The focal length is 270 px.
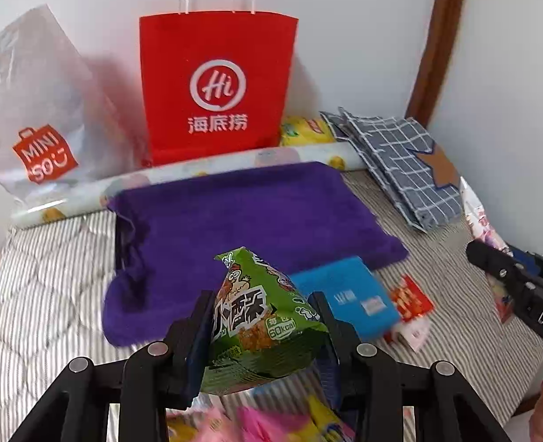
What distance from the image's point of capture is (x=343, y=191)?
0.413 meters

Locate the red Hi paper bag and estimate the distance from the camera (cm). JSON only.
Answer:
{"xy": [217, 84], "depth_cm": 36.7}

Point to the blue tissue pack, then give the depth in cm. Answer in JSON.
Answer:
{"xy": [349, 299], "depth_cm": 23.6}

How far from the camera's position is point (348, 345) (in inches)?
3.02

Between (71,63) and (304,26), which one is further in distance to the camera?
(304,26)

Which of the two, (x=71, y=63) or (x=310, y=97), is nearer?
(x=71, y=63)

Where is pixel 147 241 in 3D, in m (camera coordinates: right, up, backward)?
(-0.163, -0.026, -0.328)

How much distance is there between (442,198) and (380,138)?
0.185 meters

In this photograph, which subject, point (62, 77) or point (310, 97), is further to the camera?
point (310, 97)

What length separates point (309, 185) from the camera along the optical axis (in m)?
0.447

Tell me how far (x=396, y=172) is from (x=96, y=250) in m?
0.491

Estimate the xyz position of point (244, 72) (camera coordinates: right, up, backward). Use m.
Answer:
(-0.039, 0.226, -0.365)

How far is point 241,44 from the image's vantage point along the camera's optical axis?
13.02 inches

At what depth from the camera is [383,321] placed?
0.742ft

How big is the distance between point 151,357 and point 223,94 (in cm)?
39.6

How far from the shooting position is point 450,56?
0.506 metres

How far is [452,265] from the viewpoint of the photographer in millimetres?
366

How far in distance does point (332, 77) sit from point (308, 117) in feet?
0.375

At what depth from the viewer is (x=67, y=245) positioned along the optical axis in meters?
0.307

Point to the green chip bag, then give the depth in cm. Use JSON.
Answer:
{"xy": [261, 325], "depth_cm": 8.2}
